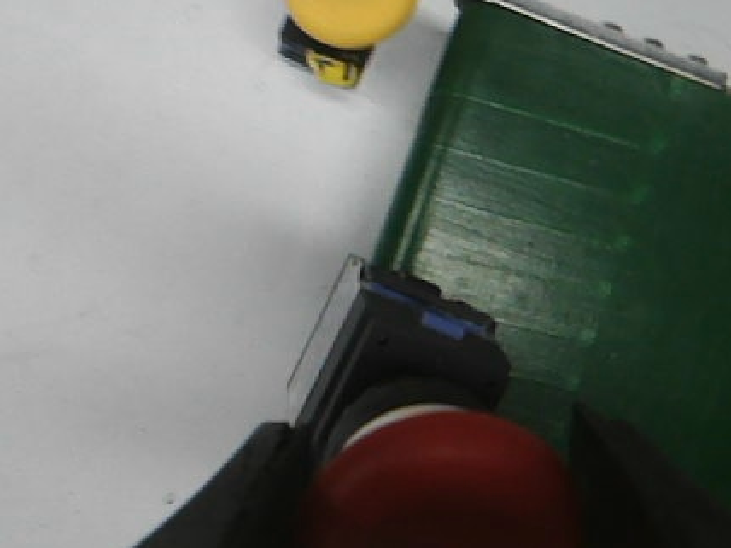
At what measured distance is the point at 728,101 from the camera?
0.786 ft

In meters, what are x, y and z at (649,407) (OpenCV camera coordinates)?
(0.085, 0.040, 0.245)

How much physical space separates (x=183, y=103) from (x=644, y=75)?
15.5 centimetres

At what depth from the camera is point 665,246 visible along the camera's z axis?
242mm

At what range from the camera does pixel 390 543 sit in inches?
4.07

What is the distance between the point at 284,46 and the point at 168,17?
0.05m

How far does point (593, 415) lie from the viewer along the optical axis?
121 millimetres

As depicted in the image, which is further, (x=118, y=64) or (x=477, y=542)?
(x=118, y=64)

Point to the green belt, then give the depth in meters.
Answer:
(709, 342), 0.245 meters

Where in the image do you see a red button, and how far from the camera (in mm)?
(439, 543), 104 mm

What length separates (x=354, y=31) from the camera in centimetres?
22.7

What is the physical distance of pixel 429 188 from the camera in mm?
237

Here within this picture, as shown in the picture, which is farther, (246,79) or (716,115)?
(246,79)

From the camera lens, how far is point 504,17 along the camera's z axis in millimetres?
233

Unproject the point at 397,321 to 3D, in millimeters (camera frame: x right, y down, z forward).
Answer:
(5, 8, 142)

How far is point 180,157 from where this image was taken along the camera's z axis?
11.74 inches

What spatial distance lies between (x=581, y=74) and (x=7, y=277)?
0.20m

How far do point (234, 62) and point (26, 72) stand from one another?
68mm

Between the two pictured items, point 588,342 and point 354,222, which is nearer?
point 588,342
